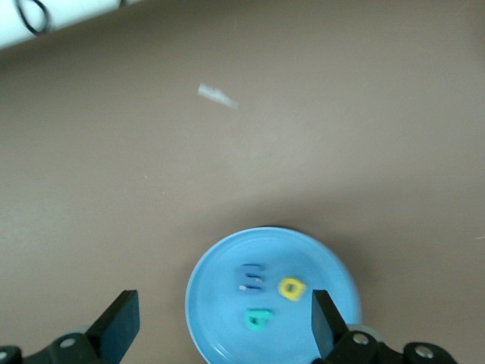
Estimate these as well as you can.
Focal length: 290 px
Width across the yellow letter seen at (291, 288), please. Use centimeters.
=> About 3.0 centimeters.
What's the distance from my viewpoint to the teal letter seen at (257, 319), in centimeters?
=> About 35.4 centimeters.
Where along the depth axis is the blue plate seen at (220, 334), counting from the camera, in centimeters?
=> About 36.0 centimeters.
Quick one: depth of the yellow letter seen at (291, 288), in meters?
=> About 0.349 meters.
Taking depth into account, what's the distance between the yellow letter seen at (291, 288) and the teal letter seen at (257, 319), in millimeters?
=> About 57 millimeters.
